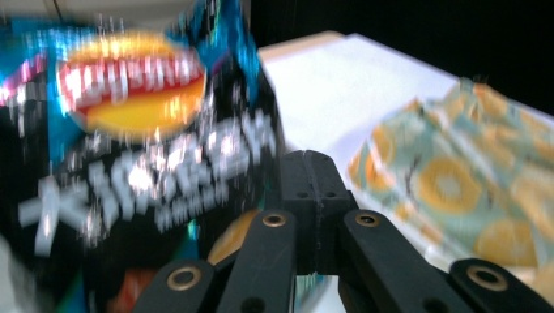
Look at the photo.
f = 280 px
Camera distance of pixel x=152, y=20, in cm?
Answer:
141.9cm
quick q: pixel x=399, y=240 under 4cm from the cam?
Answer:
no
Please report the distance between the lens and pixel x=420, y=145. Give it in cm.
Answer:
24.7cm
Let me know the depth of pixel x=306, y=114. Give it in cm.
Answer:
38.0cm
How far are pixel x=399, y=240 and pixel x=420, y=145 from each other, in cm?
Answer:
21.0cm
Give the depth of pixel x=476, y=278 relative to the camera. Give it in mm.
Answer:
53mm
